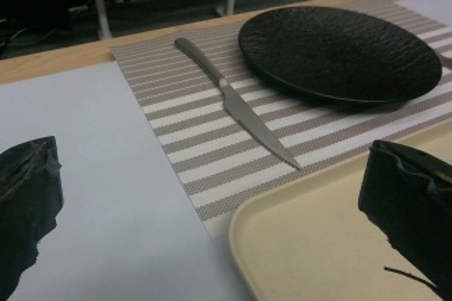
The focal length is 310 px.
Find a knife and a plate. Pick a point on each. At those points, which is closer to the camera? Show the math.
Knife: at (242, 114), depth ≈ 28.5 cm
Plate: at (339, 51), depth ≈ 35.6 cm
Depths: 28.5 < 35.6
Closer to the camera: knife
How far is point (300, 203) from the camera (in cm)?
21.5
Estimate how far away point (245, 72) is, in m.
0.339
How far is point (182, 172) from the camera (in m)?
0.239
